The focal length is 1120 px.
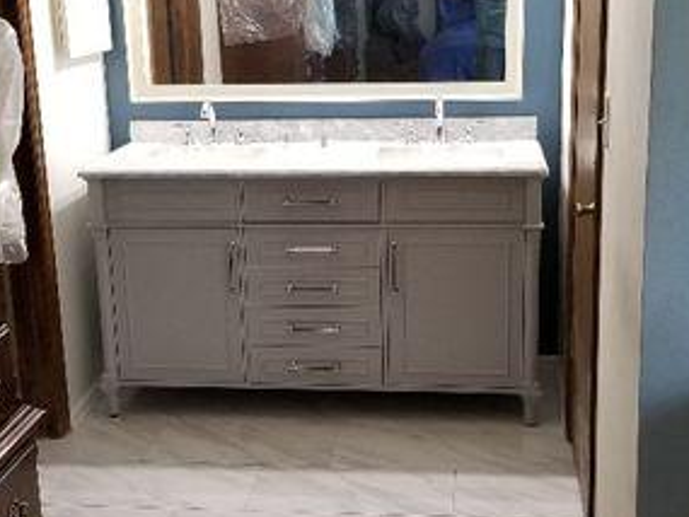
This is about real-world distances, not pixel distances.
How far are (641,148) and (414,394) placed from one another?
219 cm

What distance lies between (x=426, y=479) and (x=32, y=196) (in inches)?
54.8

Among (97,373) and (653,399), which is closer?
(653,399)

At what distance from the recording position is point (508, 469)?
318 centimetres

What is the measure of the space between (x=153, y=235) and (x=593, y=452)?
155 cm

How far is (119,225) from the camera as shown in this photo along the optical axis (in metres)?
3.45

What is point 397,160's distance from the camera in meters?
3.42

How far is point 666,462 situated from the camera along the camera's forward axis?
5.46 feet

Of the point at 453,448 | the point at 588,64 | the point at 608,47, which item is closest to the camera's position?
the point at 608,47

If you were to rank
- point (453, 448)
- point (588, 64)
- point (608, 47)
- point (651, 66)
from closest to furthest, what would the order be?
1. point (651, 66)
2. point (608, 47)
3. point (588, 64)
4. point (453, 448)

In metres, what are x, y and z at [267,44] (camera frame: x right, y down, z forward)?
(-0.27, -0.74, 3.87)

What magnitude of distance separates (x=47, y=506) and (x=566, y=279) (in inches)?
65.4

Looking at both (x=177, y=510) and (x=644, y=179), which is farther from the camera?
(x=177, y=510)

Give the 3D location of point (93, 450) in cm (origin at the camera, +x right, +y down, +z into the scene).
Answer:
(-76, 58, 338)

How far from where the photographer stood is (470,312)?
342 centimetres

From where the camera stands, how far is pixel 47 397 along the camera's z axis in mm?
3399

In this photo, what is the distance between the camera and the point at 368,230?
338 cm

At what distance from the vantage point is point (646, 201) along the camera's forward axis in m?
1.59

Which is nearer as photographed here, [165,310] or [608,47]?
[608,47]

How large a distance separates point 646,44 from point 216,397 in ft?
8.04

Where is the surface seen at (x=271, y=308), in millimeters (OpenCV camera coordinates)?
(-226, 154, 3474)

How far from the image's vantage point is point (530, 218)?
3.31 meters

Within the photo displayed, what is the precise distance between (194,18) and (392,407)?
1.50 m
